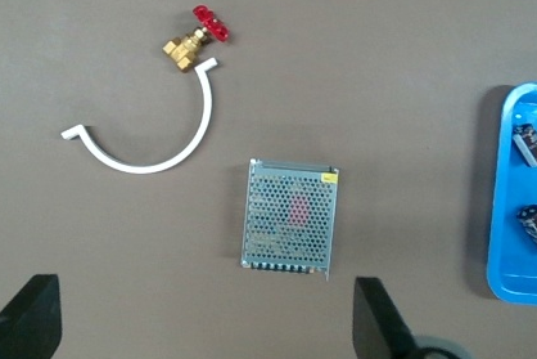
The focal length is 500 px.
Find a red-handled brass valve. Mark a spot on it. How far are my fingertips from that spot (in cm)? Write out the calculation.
Where the fingertips would meet: pixel (206, 303), depth ~ 16.4 cm
Red-handled brass valve: pixel (184, 50), depth ~ 57.6 cm
Ahead = object depth - fingertip depth = 57.6 - 16.4 = 41.2 cm
Right of the fingertips ~ -5.2 cm
Down from the fingertips ~ -13.6 cm
Distance = sqrt(ahead**2 + right**2 + down**2) = sqrt(41.2**2 + (-5.2)**2 + (-13.6)**2) = 43.7 cm
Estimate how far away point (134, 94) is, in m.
0.599
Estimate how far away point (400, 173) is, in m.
0.611
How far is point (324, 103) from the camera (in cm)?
60.7
